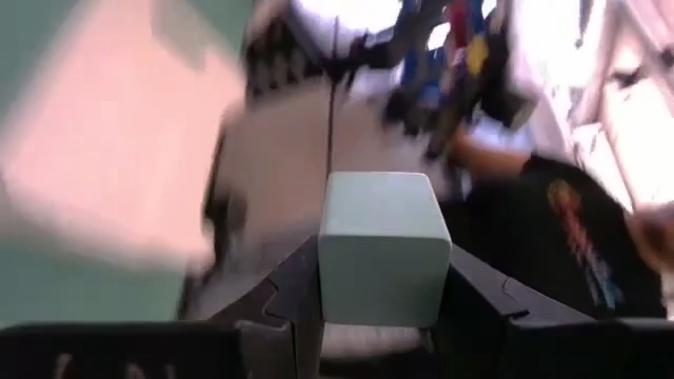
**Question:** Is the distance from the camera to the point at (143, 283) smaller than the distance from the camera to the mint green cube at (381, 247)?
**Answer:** No

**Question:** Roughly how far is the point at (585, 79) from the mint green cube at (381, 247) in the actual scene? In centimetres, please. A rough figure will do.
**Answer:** 274

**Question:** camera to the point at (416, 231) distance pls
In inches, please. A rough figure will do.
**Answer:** 3

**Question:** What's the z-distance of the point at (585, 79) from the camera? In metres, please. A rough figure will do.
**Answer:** 2.19

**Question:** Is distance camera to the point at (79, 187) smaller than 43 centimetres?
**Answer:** Yes

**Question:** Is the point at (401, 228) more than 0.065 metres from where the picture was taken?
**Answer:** Yes

